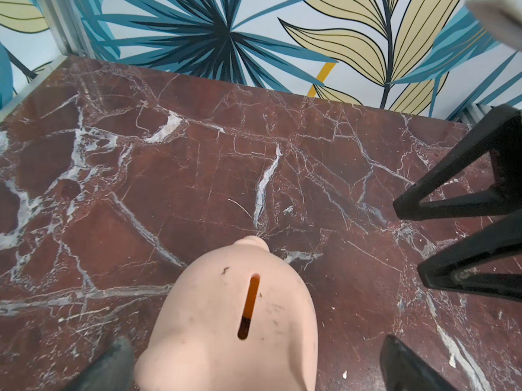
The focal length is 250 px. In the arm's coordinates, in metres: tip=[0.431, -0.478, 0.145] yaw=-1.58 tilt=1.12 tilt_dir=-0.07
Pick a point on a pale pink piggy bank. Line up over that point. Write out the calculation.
Pale pink piggy bank: at (225, 368)
Going straight down, the gripper lands at: (250, 356)
Gap right in the picture: about -0.011 m
Gap up in the picture: about -0.004 m
Picture right, in the arm's axes = (cos(yaw), sin(yaw)) = (cos(-1.58), sin(-1.58)) = (-0.009, -1.000)
Picture up, in the arm's axes = (-sin(yaw), cos(yaw)) = (1.000, -0.009)
Move = gap right * picture right + gap up * picture up = -0.011 * (-0.009, -1.000) + (-0.004) * (1.000, -0.009) = (-0.004, 0.011) m
Target = tip + move = (0.431, -0.478) + (-0.004, 0.011) = (0.427, -0.467) m
Length of the move = sqrt((-0.004)^2 + 0.011^2) = 0.012 m
Already lined up (within 0.02 m)? 0.012 < 0.02, so yes
